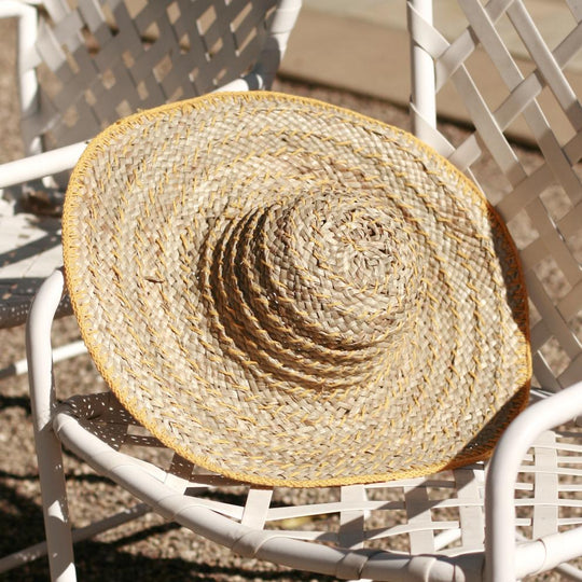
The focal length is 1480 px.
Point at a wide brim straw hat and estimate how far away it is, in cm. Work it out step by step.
Pixel: (295, 290)
Edge pixels: (69, 190), (525, 397)
Size in the image = sqrt((525 - 69)^2 + (397 - 190)^2) = 501 px
Physical size ≈ 46.0 cm
Distance from the camera = focal length * physical size / size in the image = 1480 * 46.0 / 501 = 135.9 cm
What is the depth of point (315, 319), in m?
1.318
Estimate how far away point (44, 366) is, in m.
1.287
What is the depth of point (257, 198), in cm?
140.6
